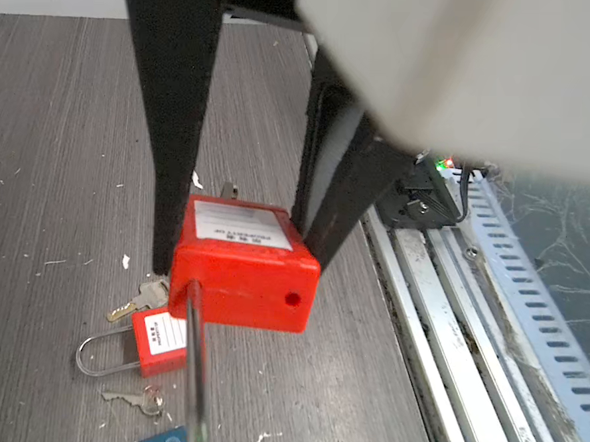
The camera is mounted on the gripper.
- Depth-wise, pixel (231, 297) or pixel (343, 358): which comes first?
= pixel (231, 297)
- Tell me how far it is between pixel (56, 203) and pixel (375, 271). Give it in centimetres. Digits only.
= 28.3
- What distance is pixel (375, 271) from the camera at? Give it in centimetres. Digits only.
= 39.9
- Say the depth of pixel (187, 134). Give it in centimetres. Digits only.
= 10.2
- What's the camera depth reading for pixel (529, 400)? Give it in centimetres. Digits only.
= 35.3
- Camera distance of pixel (71, 101)? Give it in centimetres. Digits only.
= 44.9
